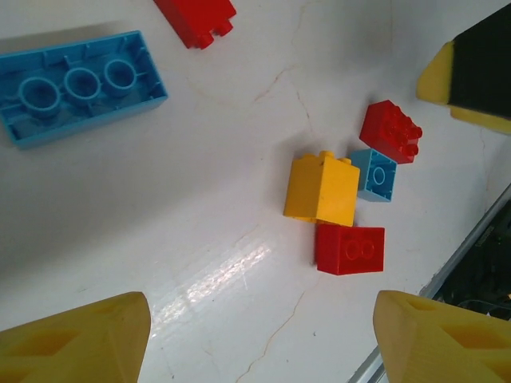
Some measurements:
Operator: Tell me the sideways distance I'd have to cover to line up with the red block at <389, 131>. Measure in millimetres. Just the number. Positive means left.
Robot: -98
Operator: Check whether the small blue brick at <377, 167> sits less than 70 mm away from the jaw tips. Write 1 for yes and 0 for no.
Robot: 0
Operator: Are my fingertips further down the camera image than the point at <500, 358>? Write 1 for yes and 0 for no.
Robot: 0
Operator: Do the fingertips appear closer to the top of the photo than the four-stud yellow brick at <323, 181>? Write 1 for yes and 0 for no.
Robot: 0
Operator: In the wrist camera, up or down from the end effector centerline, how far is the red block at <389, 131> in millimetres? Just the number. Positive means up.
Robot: 10
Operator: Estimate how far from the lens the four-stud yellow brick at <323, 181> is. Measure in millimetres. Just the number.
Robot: 186
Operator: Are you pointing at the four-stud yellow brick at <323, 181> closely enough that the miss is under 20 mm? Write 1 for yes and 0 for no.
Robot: 0
